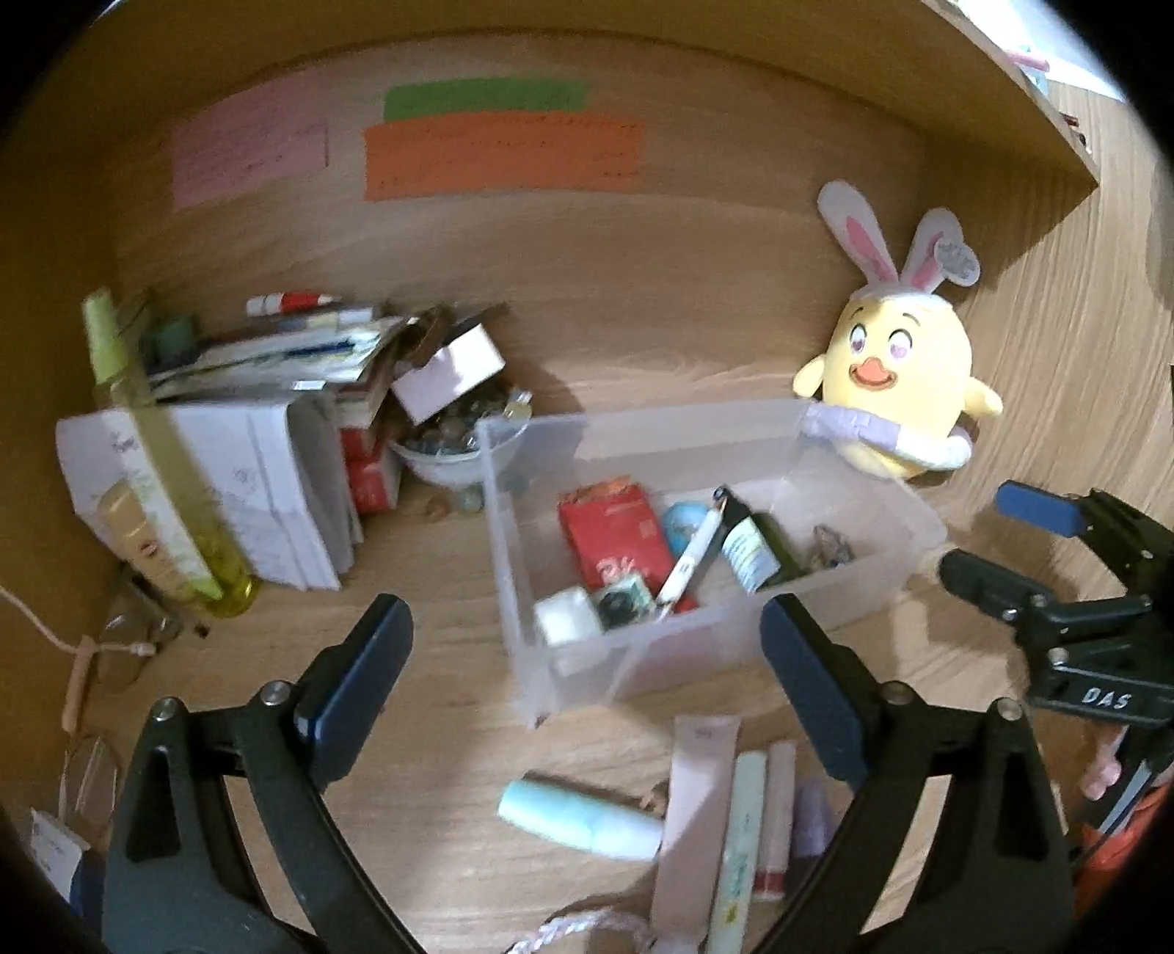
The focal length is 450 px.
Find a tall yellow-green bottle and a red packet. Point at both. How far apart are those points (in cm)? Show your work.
Tall yellow-green bottle: pixel (234, 591), depth ≈ 22.2 cm
Red packet: pixel (609, 521), depth ≈ 27.5 cm
Offset in the image plane ≈ 25.0 cm
Depth offset = 27.5 - 22.2 = 5.3 cm
Distance = √(offset in the image plane² + depth offset²) = √(25.0² + 5.3²) = 25.6 cm
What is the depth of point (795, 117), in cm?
26.5
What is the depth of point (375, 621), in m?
0.087
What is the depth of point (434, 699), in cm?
20.4
